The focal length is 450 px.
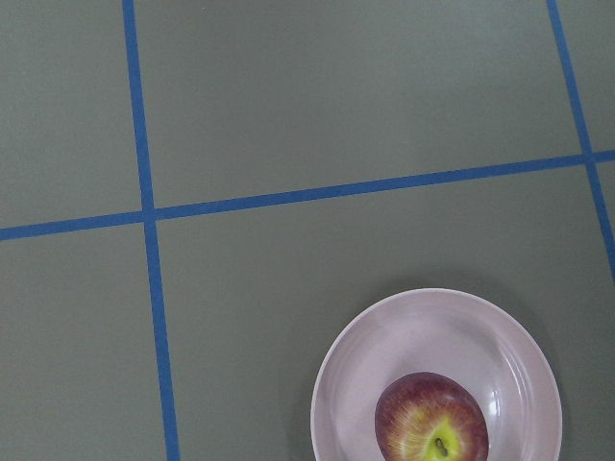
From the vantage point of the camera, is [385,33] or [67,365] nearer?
[67,365]

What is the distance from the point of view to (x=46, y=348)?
36.2cm

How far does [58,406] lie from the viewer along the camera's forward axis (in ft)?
1.168

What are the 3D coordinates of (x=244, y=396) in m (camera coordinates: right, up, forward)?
(-0.052, -0.135, 0.367)

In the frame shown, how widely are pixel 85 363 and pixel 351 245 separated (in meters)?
0.240

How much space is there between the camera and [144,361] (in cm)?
36.5

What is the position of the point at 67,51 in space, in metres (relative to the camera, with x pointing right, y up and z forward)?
(-0.215, 0.162, 0.398)

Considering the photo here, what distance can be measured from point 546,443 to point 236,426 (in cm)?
25.1

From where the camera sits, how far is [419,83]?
0.415m

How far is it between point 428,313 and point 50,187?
0.338 m

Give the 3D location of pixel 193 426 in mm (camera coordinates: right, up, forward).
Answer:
(-92, -158, 361)

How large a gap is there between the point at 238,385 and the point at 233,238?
122mm

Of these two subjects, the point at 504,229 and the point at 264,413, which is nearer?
the point at 264,413

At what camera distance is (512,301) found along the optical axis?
392mm

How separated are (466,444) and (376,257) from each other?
0.517 ft

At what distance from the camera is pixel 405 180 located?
401 mm

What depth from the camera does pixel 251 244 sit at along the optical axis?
1.262 feet

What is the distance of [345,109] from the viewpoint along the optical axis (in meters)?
0.407

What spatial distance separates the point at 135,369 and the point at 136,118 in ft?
0.704

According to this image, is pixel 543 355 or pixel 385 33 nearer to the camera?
pixel 543 355

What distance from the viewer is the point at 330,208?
1.290 ft
